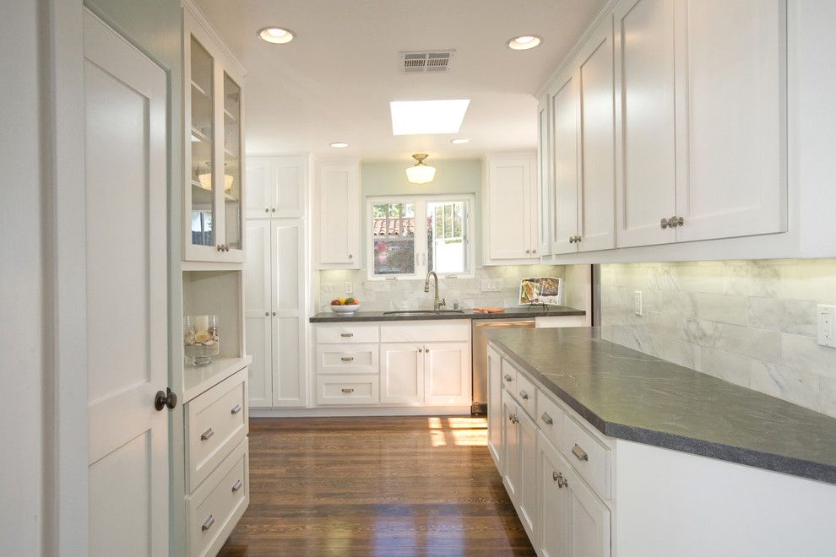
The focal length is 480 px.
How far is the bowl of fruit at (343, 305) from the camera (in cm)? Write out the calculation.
Edges: (330, 306), (359, 304)
Actual span ≈ 28.2 cm
Span in pixels = √((359 − 330)² + (306 − 304)²) = 29 px
Depth = focal length × actual span / span in pixels = 480 × 28.2 / 29 = 466.8 cm
